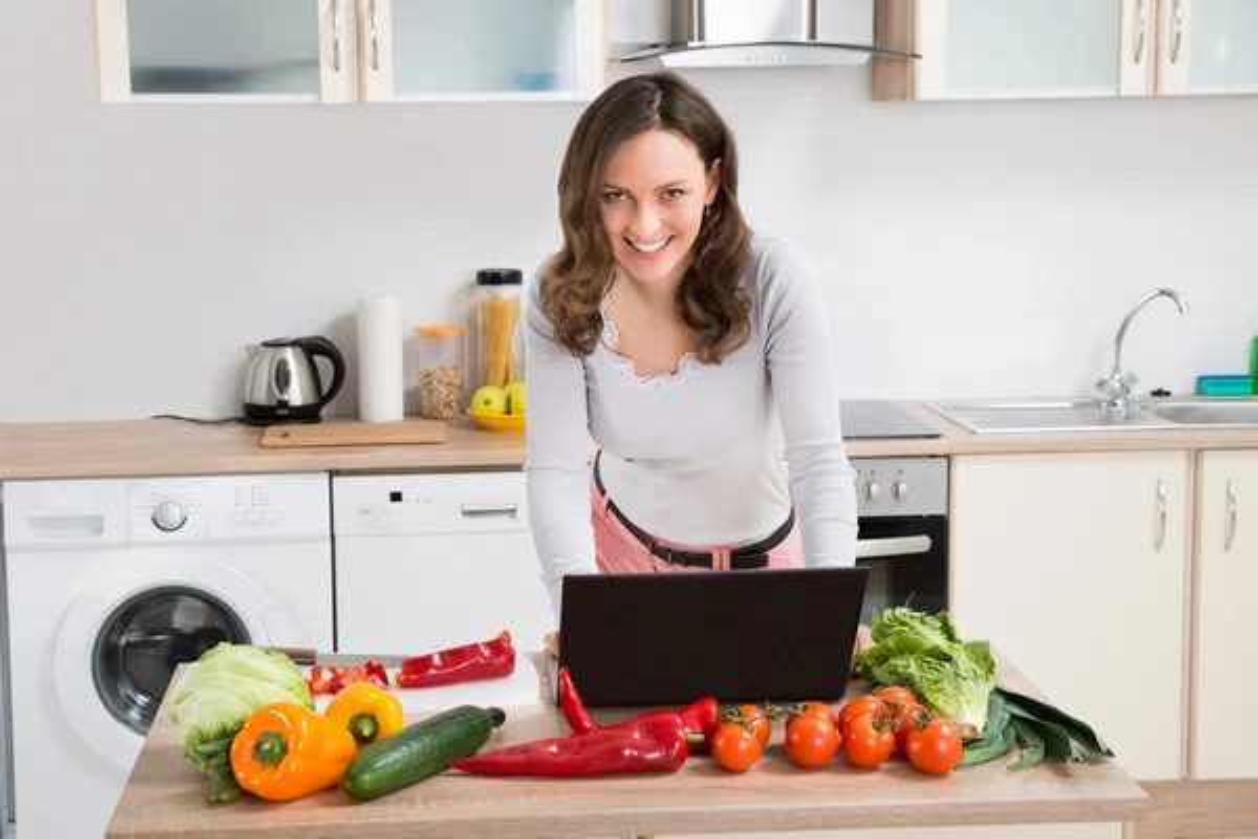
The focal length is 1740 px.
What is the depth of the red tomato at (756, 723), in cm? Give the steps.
Edge pixels: (741, 706), (769, 741)
Actual span ≈ 4.8 cm
Apparent span = sqrt((769 - 741)^2 + (741 - 706)^2) = 45 px
Distance from the camera = focal length * actual span / apparent span = 1740 * 4.8 / 45 = 185.6 cm
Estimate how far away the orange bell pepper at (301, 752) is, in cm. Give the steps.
Edge pixels: (229, 752), (356, 752)
Actual span ≈ 12.9 cm
Apparent span = 356 - 229 = 127 px
Distance from the camera = focal length * actual span / apparent span = 1740 * 12.9 / 127 = 176.7 cm
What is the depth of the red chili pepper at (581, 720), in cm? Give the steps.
Edge pixels: (558, 697), (716, 729)
Actual span ≈ 17.6 cm
Apparent span = sqrt((716 - 558)^2 + (729 - 697)^2) = 161 px
Distance from the camera = focal length * actual span / apparent span = 1740 * 17.6 / 161 = 190.2 cm
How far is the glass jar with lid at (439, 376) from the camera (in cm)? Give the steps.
Edge pixels: (440, 322), (440, 419)
Actual span ≈ 22.2 cm
Apparent span = 419 - 322 = 97 px
Distance from the camera = focal length * actual span / apparent span = 1740 * 22.2 / 97 = 398.2 cm
